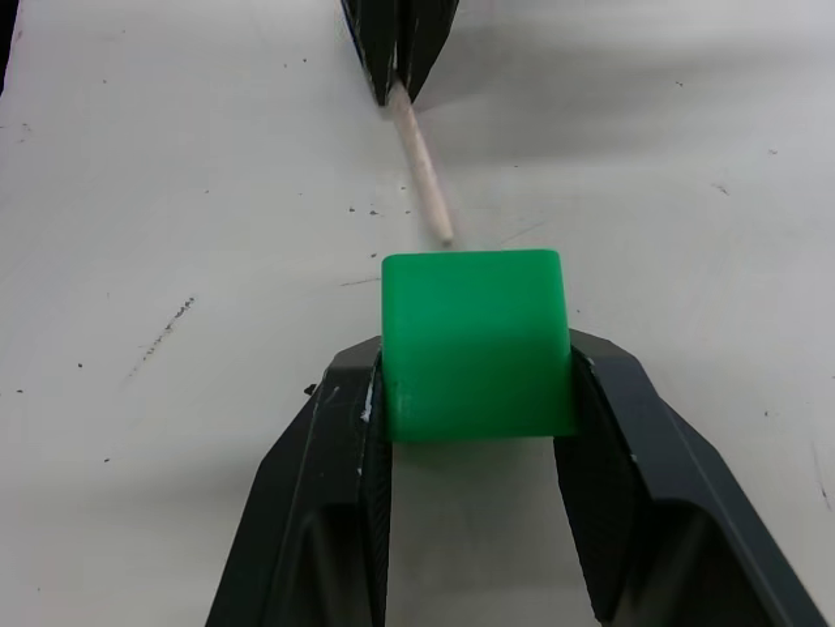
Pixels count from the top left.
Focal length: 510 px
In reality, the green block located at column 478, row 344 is one inch wide.
